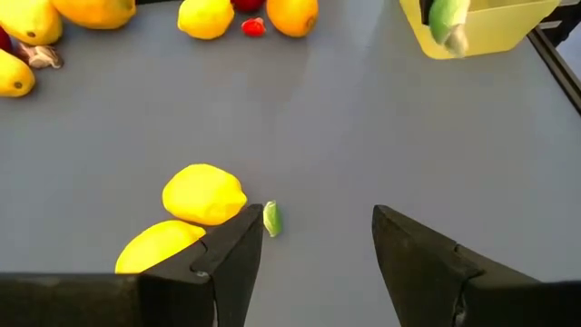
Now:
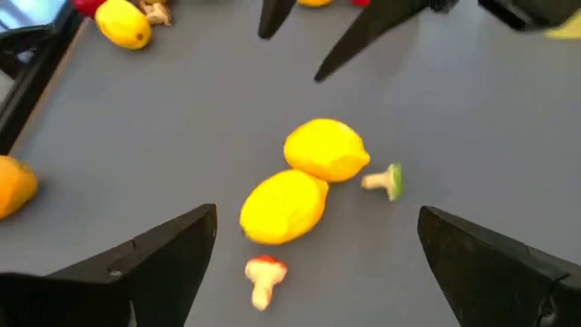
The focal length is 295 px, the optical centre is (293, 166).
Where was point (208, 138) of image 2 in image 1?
[96, 188]
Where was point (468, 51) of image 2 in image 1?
[353, 75]
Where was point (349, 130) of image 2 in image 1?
[223, 173]
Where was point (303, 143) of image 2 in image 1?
[177, 191]
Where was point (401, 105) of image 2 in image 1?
[289, 136]
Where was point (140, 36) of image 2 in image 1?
[18, 85]
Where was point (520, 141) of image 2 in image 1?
[396, 161]
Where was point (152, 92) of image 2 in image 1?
[37, 143]
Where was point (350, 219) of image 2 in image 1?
hidden
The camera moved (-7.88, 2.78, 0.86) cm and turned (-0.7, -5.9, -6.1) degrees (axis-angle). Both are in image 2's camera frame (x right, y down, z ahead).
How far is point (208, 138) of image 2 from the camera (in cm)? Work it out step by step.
Match in image 1: (96, 188)
Lens distortion: small
Without the rotation = (96, 188) rotated by (0.7, 5.9, 6.1) degrees = (136, 165)
Disparity in x = 136 - 208 = -72 px
Pixels from centre = 136 - 293 = -157 px
Depth = (focal length * move right - pixels from centre * move ahead) / disparity = (295 * (-7.88) - (-157) * 0.86) / (-72) = (-2324.6 - (-135.02)) / (-72) = -2189.58 / (-72) = 30.4 cm
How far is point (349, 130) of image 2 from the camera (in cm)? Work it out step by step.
Match in image 1: (223, 173)
Lens distortion: small
Without the rotation = (223, 173) rotated by (0.7, 5.9, 6.1) degrees = (254, 164)
Disparity in x = 254 - 349 = -95 px
Pixels from centre = 254 - 293 = -39 px
Depth = (focal length * move right - pixels from centre * move ahead) / disparity = (295 * (-7.88) - (-39) * 0.86) / (-95) = (-2324.6 - (-33.54)) / (-95) = -2291.06 / (-95) = 24.1 cm
